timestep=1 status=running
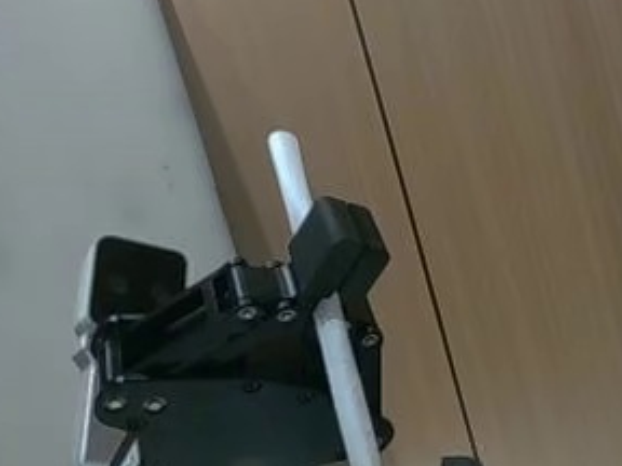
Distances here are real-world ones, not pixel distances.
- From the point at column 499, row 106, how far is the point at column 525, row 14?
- 2.5 in.
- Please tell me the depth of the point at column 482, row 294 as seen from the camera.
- 25.0 in.
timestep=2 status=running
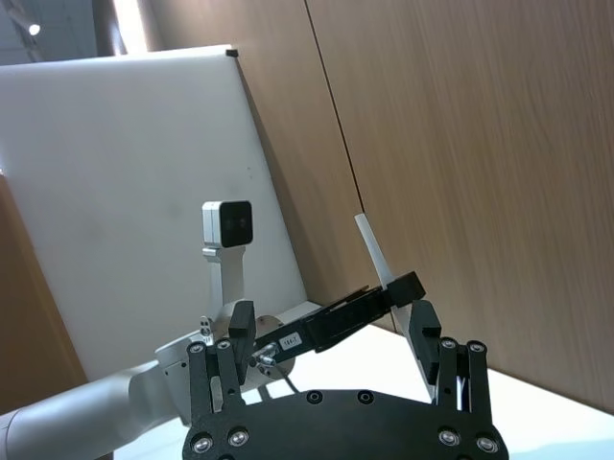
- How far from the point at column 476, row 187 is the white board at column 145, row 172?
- 27.7 in.
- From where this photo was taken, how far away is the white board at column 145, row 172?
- 33.6 in.
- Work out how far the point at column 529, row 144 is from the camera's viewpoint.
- 15.2 in.
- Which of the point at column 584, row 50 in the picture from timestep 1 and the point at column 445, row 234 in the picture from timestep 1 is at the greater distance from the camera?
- The point at column 445, row 234 in the picture from timestep 1.
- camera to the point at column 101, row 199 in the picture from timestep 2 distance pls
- 32.0 in.
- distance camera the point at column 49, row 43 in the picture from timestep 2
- 101.5 in.
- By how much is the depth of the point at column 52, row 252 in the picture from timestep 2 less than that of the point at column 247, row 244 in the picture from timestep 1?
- 8.3 in.
